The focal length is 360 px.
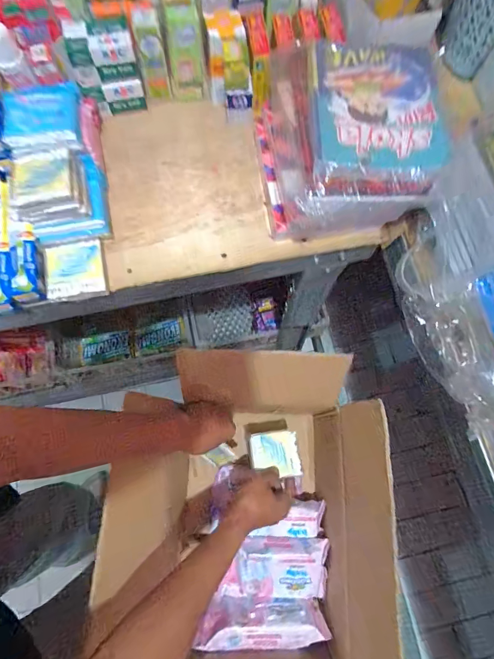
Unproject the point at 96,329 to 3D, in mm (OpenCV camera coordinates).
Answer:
(-469, 1, 1122)

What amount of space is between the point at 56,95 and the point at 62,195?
16.5cm

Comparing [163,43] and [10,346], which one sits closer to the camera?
[163,43]

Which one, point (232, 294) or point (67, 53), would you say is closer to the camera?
point (67, 53)

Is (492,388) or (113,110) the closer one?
(492,388)

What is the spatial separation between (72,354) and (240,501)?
0.800 metres

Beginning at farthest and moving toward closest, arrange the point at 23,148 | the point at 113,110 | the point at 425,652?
the point at 425,652 > the point at 113,110 > the point at 23,148

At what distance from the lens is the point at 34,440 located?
35.7 cm

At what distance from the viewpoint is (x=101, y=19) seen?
1.675 feet

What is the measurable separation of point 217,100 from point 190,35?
0.108 meters

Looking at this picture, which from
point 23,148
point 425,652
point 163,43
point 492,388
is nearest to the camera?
point 492,388

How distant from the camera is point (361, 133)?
44.5cm

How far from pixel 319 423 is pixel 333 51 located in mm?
639

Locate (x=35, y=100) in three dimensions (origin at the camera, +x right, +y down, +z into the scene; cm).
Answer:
(-28.1, -30.4, 47.9)

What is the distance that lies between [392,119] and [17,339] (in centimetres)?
108.8

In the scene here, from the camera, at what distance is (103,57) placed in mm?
509

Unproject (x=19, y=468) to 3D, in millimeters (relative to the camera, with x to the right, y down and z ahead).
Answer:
(-217, 132, 343)

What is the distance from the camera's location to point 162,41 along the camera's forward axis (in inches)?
20.34

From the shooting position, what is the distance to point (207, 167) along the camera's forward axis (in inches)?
22.37

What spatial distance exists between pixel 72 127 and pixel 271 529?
0.697 m

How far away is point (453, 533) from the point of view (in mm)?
1108

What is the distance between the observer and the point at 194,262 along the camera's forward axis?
519 millimetres

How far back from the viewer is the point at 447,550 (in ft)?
3.632
